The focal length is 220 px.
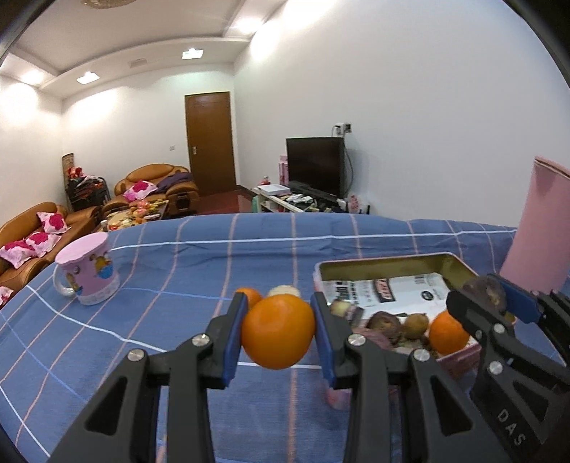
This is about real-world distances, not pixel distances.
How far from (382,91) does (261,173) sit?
2.317m

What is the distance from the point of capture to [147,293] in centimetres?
25.4

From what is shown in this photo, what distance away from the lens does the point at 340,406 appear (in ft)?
0.393

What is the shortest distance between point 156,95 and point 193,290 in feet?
14.499

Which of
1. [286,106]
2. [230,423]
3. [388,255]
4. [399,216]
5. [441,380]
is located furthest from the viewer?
[286,106]

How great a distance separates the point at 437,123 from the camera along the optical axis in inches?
33.87

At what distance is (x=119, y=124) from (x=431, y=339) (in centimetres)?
462.6

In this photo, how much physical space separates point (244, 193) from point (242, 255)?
3891 millimetres

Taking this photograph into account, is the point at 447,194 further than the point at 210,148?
No

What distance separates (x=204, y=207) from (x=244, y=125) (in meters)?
1.589

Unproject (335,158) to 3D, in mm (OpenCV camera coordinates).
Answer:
(359, -519, 1489)

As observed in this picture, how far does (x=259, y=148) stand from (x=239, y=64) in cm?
192.0

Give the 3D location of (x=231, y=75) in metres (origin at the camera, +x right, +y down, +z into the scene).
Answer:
(-1.038, -3.160, 3.530)

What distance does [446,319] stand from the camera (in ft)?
0.488

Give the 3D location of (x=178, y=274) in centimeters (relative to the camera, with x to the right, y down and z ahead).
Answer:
(-15.4, 6.1, 28.9)

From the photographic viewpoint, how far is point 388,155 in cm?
123.4

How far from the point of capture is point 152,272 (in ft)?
0.968

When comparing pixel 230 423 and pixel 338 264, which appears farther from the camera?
pixel 338 264

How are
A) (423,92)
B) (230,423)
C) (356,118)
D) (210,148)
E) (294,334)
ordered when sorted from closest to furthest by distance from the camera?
(294,334)
(230,423)
(423,92)
(356,118)
(210,148)

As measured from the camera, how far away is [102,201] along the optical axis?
2.773 m

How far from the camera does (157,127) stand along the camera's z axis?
10.642 ft

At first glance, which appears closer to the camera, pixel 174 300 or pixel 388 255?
pixel 174 300

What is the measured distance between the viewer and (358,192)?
1.552 meters
